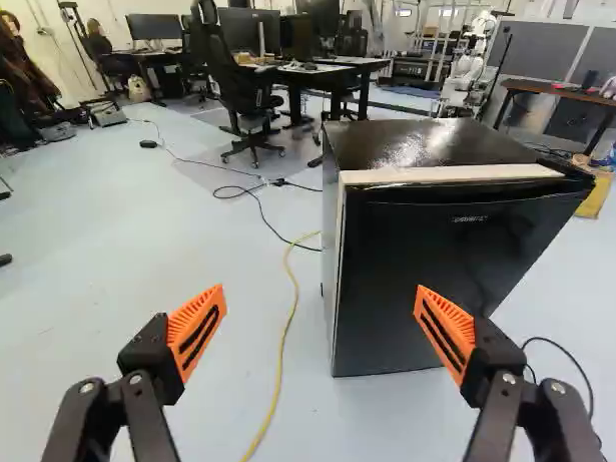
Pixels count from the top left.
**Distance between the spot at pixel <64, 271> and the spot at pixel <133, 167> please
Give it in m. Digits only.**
1.43

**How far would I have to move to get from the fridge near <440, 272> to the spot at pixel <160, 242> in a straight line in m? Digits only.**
1.59

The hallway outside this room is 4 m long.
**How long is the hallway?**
The hallway is 4 m long.

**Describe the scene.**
A small black fridge stands on a pale floor in a workspace, with a gripper's two fingers in the foreground. Cables run across the floor, and desks with monitors and office chairs are behind. A person sits at a desk in the far left background.

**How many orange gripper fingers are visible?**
There are two orange gripper fingers.

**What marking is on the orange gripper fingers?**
Each orange finger has a dark stripe along it, with fine ridges at the edge.

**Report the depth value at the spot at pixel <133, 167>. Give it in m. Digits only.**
2.47

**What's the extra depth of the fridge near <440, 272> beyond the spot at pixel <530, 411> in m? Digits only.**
0.43

